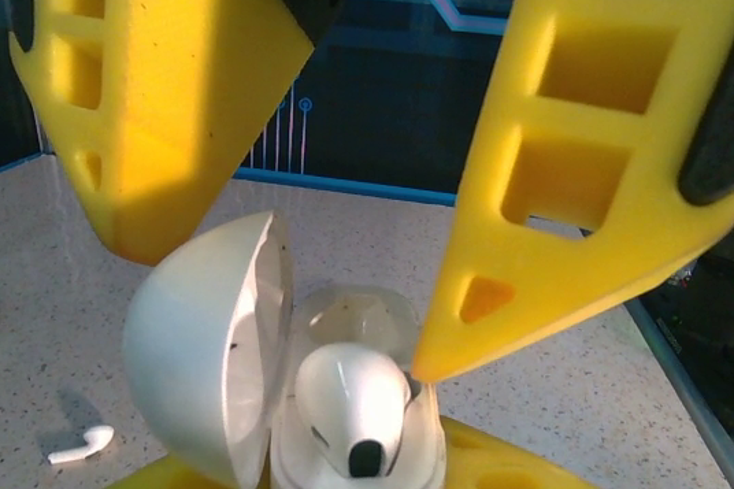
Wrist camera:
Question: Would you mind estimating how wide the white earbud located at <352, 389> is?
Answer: 1.3 cm

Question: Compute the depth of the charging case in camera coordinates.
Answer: 6.3 cm

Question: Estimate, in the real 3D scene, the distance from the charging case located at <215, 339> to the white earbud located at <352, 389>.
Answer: 1.7 cm

